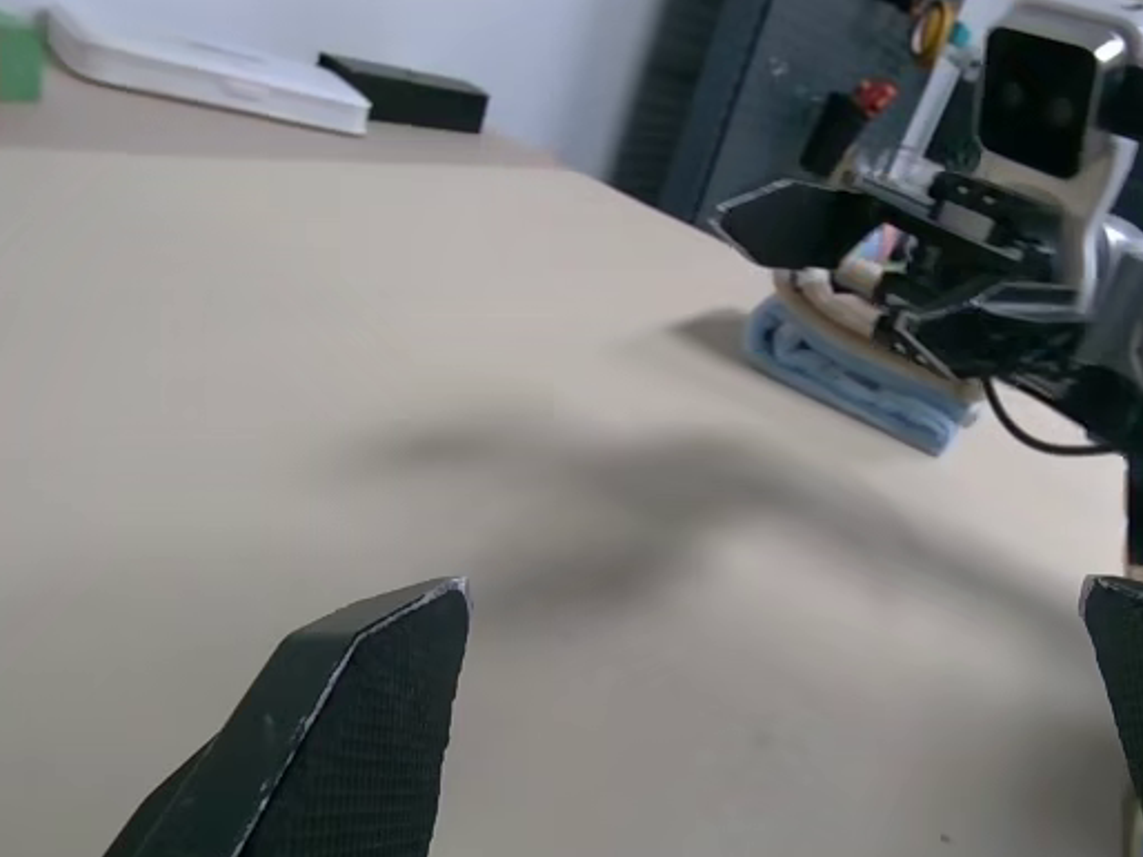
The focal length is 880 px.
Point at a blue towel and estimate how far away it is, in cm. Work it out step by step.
Location: (910, 410)
Edge pixels: (748, 323), (957, 431)
Size in the image = sqrt((957 - 748)^2 + (431 - 323)^2) = 235 px
True size: about 14.6 cm
Depth = focal length * true size / size in the image = 880 * 14.6 / 235 = 54.7 cm
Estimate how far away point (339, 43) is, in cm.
79.4
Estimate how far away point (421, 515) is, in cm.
28.5
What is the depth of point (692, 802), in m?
0.225
